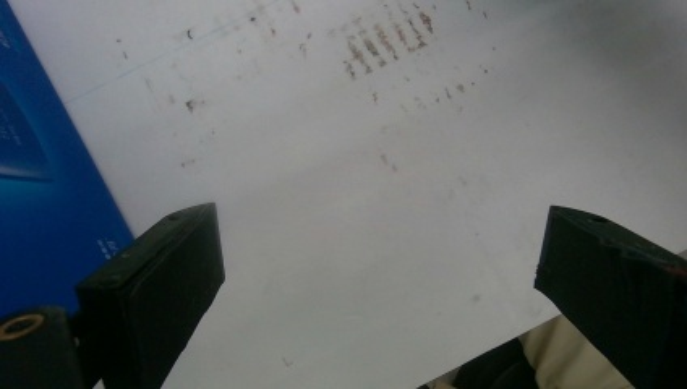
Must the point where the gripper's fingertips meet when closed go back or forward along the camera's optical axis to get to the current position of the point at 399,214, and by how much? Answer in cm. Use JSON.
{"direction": "forward", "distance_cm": 14.7}

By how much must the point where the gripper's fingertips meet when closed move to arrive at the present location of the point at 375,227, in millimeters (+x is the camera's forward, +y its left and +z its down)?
(147, -13, 17)

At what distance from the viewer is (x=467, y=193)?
0.26 m

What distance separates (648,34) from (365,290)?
0.29 metres

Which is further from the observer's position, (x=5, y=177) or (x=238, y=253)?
(x=238, y=253)

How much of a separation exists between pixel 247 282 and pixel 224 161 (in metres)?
0.09

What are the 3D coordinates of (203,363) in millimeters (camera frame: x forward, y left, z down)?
(260, 105, 125)

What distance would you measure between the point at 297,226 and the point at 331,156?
57 mm

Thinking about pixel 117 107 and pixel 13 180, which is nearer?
pixel 13 180

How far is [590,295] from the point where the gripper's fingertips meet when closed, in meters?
0.06

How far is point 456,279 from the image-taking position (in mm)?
264

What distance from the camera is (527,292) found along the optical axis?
26.5 centimetres

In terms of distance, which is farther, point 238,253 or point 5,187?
point 238,253

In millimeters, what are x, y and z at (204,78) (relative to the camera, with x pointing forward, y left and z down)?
(254, 101, -84)

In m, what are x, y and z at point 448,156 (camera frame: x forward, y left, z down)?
(0.261, -0.077, -0.029)

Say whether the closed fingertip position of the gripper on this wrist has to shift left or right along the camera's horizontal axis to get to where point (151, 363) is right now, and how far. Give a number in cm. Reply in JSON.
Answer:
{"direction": "left", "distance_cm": 4.7}

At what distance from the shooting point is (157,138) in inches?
9.99

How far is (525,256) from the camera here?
26.5cm

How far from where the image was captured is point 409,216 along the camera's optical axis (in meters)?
0.26

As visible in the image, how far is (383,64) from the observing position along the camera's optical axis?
0.845ft

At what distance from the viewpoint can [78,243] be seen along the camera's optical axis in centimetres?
19.8

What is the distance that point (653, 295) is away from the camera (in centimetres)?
5.8

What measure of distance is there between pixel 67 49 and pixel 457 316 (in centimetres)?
34.5

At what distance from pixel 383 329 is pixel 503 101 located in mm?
193

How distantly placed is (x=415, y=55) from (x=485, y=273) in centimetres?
17.0
